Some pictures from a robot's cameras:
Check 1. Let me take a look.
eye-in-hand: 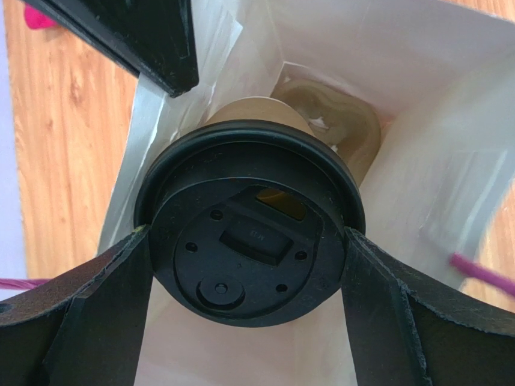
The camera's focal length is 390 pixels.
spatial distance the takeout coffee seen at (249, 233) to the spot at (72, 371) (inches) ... 3
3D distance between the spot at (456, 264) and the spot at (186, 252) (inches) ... 5
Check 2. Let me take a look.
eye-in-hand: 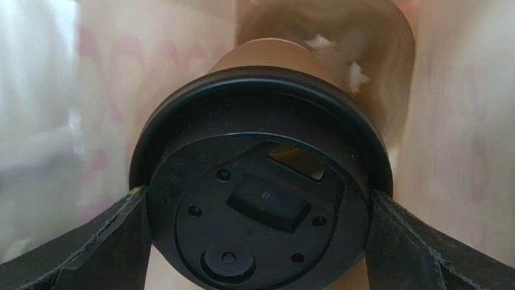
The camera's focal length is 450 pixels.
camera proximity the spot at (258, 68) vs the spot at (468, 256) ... spot at (468, 256)
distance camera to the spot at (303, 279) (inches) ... 6
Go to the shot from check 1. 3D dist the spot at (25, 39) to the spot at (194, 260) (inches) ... 26
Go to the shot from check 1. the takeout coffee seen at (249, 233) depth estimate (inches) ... 6
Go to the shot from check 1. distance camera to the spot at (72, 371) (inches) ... 3
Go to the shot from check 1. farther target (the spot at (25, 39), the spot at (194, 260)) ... spot at (25, 39)
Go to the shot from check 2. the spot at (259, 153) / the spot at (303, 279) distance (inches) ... 2
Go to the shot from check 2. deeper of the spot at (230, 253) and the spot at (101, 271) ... spot at (230, 253)
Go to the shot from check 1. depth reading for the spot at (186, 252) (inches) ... 6
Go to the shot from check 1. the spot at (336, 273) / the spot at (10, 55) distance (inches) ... 28
